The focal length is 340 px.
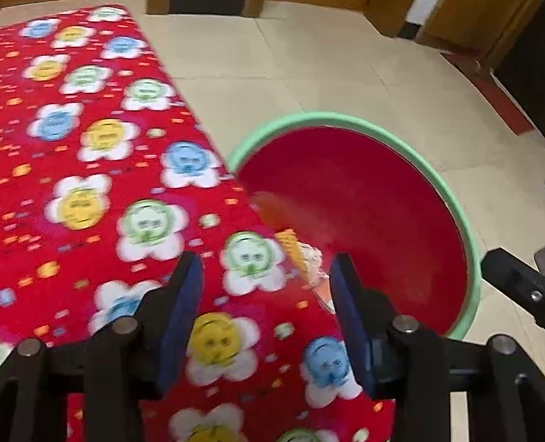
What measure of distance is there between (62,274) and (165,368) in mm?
115

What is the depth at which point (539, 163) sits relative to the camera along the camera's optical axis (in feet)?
5.064

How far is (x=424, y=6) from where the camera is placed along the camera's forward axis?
61.95 inches

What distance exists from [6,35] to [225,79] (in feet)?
3.158

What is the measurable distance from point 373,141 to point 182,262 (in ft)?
0.893

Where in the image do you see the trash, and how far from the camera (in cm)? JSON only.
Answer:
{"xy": [302, 250], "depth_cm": 47.4}

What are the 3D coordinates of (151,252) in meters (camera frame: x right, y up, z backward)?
(-0.064, -0.018, -0.173)

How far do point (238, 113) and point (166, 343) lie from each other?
104.9cm

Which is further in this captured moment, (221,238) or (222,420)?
(221,238)

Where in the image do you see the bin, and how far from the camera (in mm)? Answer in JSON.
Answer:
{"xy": [385, 195], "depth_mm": 370}

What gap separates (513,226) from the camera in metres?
1.160

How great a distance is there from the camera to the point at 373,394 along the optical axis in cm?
7.0

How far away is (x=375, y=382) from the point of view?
0.069 metres

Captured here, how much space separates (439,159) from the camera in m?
1.229

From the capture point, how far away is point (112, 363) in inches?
2.54

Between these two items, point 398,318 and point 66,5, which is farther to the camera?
point 66,5

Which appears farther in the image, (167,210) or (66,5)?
(66,5)

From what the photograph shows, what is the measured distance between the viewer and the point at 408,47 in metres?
1.726

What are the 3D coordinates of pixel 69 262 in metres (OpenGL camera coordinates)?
(-0.106, -0.025, -0.156)
